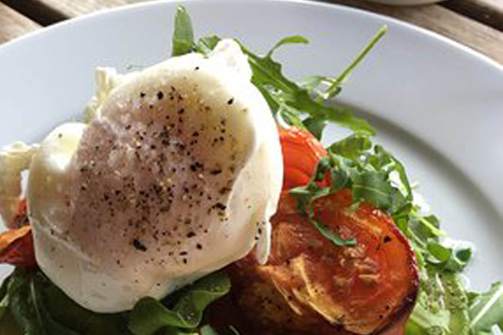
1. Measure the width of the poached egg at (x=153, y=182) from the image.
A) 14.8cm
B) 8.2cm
B
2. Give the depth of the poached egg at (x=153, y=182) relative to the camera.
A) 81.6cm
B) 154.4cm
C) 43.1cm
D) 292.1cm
C
